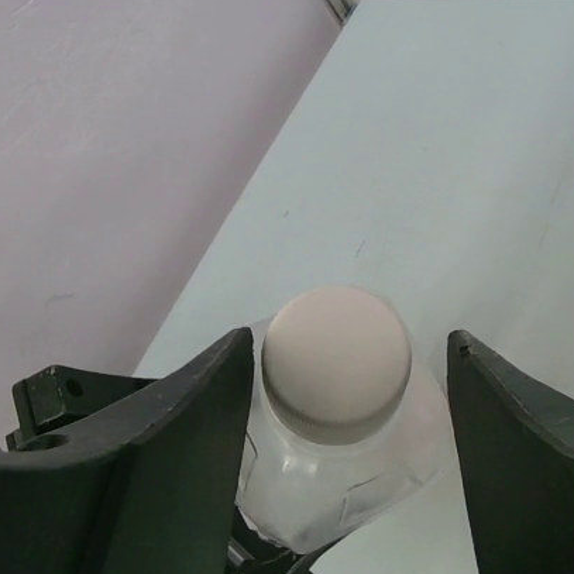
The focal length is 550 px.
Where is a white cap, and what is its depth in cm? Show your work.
Pixel: (336, 347)
Opposite edges: (261, 365), (409, 365)
Size in the image = 409 - 261 = 148 px
Real size ≈ 3.9 cm
Depth = focal length * real size / size in the image = 550 * 3.9 / 148 = 14.5 cm
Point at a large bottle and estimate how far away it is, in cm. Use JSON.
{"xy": [326, 420], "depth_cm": 14.4}
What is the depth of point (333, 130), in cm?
76.4
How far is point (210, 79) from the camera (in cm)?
77.5
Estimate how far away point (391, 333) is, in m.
0.147
